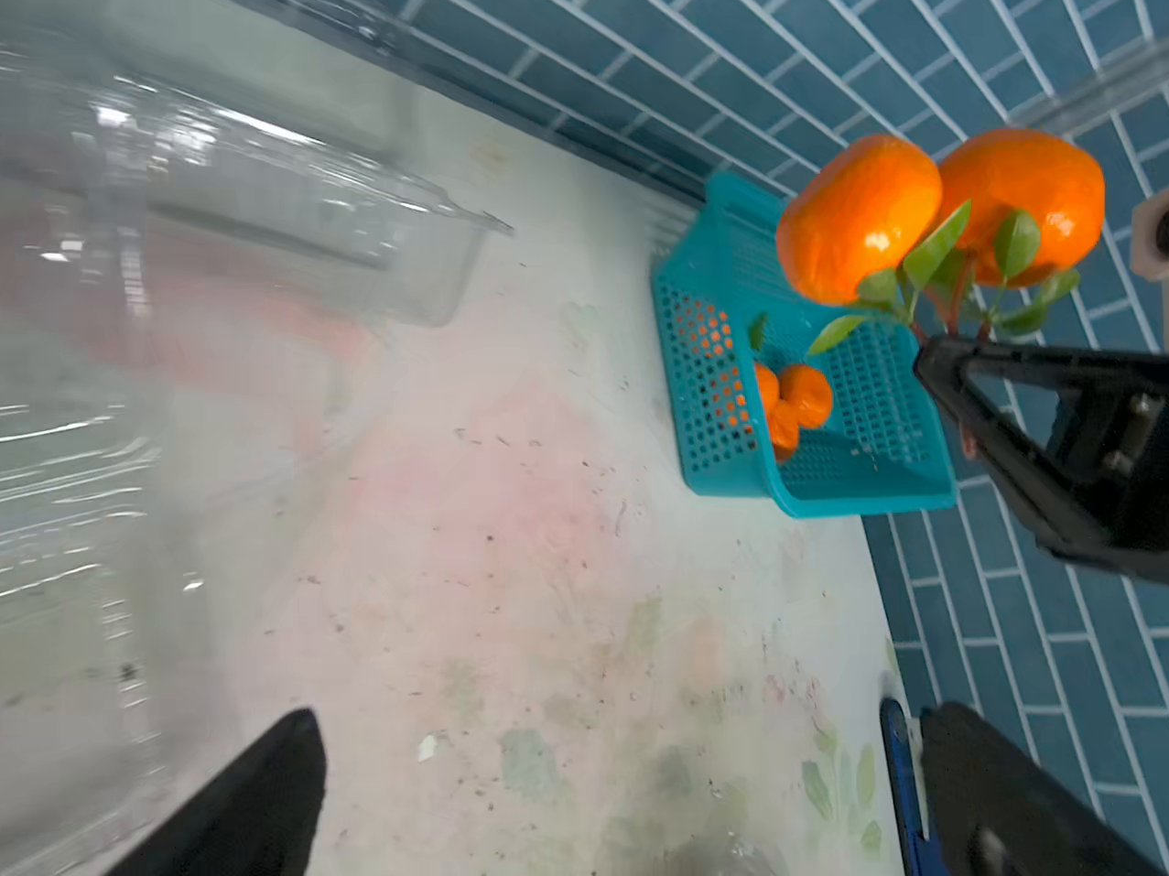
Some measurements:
Prompt: If someone slid the teal basket at <885, 408> over to the orange at <860, 214>, would it travel up or down in the frame?
Response: up

Prompt: The orange at <860, 214> is the target. Does the teal basket at <885, 408> need to go farther from the camera or closer to it to reach it? Answer with one word.
Response: closer

Prompt: Which way does the teal basket at <885, 408> need to move, left or right, to be horizontally centred in the photo?
Response: left

Prompt: Would a finger opening of 2 cm be too small for the orange at <860, 214>?
Response: yes

